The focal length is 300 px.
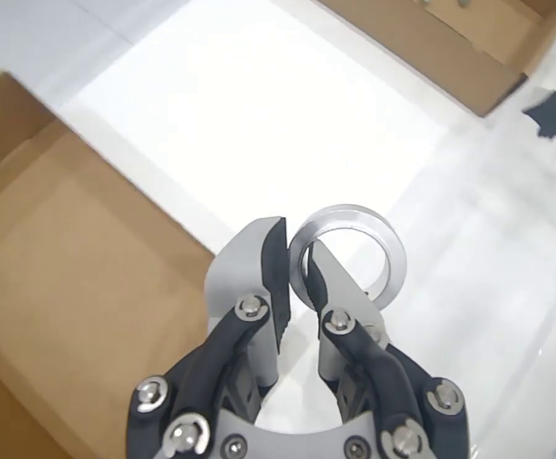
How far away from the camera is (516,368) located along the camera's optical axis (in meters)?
0.258

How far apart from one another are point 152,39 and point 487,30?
400 millimetres

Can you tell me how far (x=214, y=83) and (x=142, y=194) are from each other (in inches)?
5.63

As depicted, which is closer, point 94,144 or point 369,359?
point 369,359

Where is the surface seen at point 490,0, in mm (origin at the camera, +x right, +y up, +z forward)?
(274, 296, 359)

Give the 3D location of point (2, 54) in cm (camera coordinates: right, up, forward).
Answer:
(-101.5, 64.6, 106.2)

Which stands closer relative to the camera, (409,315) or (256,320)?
(256,320)

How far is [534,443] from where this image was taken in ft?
0.781

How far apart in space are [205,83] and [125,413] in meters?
0.333

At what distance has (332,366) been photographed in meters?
0.088

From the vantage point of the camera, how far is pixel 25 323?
0.265 meters

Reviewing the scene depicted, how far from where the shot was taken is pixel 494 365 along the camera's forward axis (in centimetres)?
26.0

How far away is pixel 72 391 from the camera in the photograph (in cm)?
25.3

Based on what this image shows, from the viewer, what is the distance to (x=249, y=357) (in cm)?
8.7

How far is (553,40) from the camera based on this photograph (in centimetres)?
26.6

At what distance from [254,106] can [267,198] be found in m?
0.106

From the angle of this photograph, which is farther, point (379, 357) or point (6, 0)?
point (6, 0)

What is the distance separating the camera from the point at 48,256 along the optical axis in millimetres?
279

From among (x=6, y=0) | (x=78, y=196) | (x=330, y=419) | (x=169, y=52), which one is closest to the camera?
(x=330, y=419)

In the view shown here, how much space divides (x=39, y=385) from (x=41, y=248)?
12.5 cm

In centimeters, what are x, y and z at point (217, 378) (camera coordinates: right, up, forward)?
(-1.5, -3.8, 7.3)

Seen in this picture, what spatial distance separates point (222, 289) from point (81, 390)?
25.1 centimetres

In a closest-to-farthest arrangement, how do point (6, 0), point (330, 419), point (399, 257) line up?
point (399, 257)
point (330, 419)
point (6, 0)
